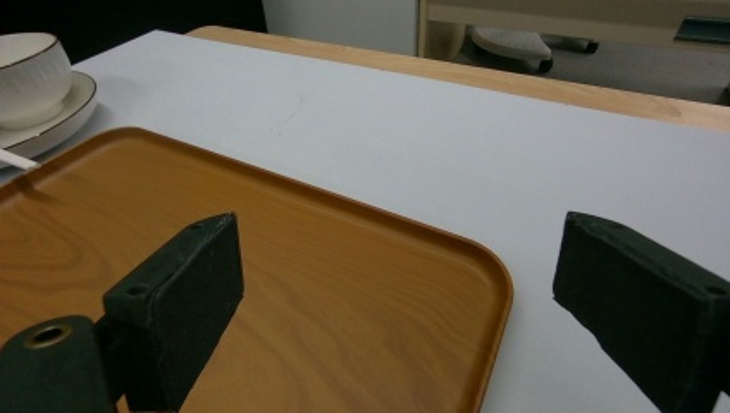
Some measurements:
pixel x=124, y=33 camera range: 112.6 cm.
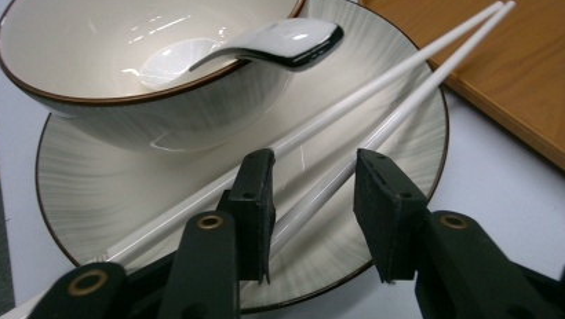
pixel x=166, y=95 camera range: 8.2 cm.
